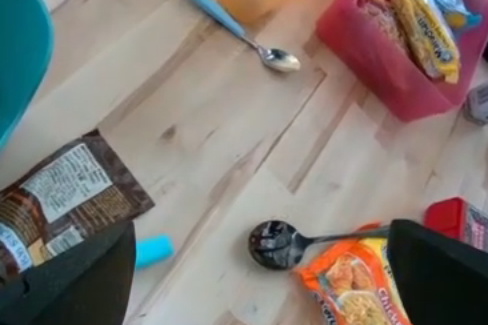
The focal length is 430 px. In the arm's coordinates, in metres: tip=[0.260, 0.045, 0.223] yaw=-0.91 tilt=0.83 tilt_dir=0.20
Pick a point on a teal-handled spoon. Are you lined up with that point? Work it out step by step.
Teal-handled spoon: pixel (276, 59)
Spot straight below the gripper: (97, 297)
Offset right in the image ≈ 0.156 m
Offset up in the image ≈ 0.242 m
Image right, in the arm's axes = (cos(yaw), sin(yaw)) = (cos(-0.91), sin(-0.91)) = (0.614, -0.790)
Image up, in the arm's axes = (-sin(yaw), cos(yaw)) = (0.790, 0.614)
Move = offset right × image right + offset up × image up = 0.156 × (0.614, -0.790) + 0.242 × (0.790, 0.614) = (0.287, 0.025) m
New position = tip + move = (0.260, 0.045) + (0.287, 0.025) = (0.547, 0.070) m
Length of the move = √(0.287² + 0.025²) = 0.288 m
Lined up (within 0.02 m)? 0.288 ≥ 0.02, so no
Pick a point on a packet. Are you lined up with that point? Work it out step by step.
Packet: pixel (78, 193)
Spot straight below the gripper: (97, 297)
Offset right in the image ≈ -0.023 m
Offset up in the image ≈ 0.073 m
Image right, in the arm's axes = (cos(yaw), sin(yaw)) = (cos(-0.91), sin(-0.91)) = (0.614, -0.790)
Image up, in the arm's axes = (-sin(yaw), cos(yaw)) = (0.790, 0.614)
Move = offset right × image right + offset up × image up = -0.023 × (0.614, -0.790) + 0.073 × (0.790, 0.614) = (0.044, 0.063) m
New position = tip + move = (0.260, 0.045) + (0.044, 0.063) = (0.304, 0.108) m
Length of the move = √(0.044² + 0.063²) = 0.077 m
Lined up (within 0.02 m)? 0.077 ≥ 0.02, so no
